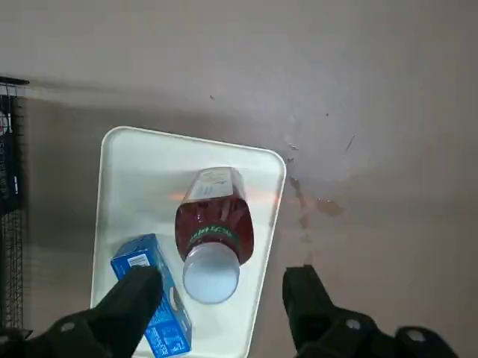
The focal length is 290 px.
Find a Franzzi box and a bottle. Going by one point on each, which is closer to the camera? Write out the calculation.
Franzzi box: pixel (168, 331), depth ~ 41.5 cm
Bottle: pixel (214, 234), depth ~ 22.3 cm
Depths: 22.3 < 41.5
Answer: bottle
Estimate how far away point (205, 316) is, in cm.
48.0
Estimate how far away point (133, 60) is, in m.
0.388
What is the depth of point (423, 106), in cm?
42.4
